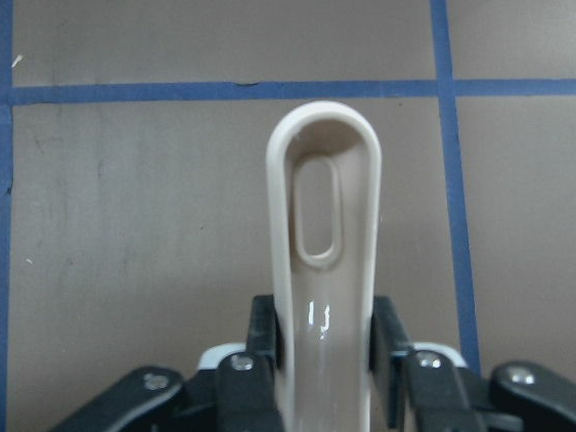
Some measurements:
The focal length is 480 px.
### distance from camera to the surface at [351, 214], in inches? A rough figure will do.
6 inches.

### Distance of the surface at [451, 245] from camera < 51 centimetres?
Yes.

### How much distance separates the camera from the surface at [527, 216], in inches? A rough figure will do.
10 inches.

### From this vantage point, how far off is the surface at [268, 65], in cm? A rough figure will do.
26 centimetres.

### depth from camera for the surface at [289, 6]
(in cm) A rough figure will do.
26 centimetres.

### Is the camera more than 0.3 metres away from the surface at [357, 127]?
No.

